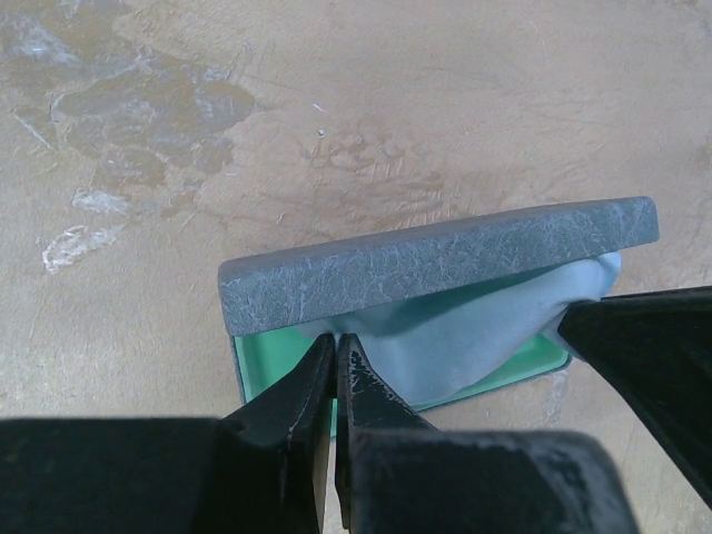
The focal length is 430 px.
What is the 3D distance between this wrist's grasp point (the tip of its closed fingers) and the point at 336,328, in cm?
0.6

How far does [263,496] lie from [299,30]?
0.225 metres

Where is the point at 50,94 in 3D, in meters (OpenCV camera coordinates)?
(-0.133, -0.076, 0.183)

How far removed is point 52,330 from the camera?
173 millimetres

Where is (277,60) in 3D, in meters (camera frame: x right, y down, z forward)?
(-0.041, -0.104, 0.212)

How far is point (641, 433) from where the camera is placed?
244 millimetres

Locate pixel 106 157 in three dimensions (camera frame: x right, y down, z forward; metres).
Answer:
(-0.111, -0.049, 0.186)

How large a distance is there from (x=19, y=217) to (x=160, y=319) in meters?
0.069

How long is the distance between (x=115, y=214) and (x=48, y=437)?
17.6cm

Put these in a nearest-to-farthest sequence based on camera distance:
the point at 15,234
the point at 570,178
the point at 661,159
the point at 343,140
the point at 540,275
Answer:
1. the point at 540,275
2. the point at 15,234
3. the point at 343,140
4. the point at 570,178
5. the point at 661,159

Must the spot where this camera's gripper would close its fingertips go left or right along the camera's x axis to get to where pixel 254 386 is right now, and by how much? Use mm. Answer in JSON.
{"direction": "left", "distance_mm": 38}

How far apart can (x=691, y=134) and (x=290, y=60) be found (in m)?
0.264

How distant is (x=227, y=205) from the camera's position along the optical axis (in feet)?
0.648

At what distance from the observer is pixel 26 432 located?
0.109 ft

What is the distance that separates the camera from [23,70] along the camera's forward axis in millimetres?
181

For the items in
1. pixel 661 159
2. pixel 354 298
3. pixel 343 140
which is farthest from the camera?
pixel 661 159

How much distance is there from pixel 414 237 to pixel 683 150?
0.827 ft

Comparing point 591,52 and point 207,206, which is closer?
point 207,206

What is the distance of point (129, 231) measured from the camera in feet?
0.607

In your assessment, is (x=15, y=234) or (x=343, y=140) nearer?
(x=15, y=234)

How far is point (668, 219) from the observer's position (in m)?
0.269

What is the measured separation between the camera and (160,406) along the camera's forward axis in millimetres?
180

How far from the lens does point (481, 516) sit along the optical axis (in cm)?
3.0

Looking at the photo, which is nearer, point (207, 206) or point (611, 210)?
point (611, 210)

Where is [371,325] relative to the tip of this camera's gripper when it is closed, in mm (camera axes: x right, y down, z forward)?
(12, -6, 6)

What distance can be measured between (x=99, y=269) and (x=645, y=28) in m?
0.355

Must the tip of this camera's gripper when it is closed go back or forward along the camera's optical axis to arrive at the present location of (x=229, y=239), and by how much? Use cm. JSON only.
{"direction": "forward", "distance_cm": 4.7}
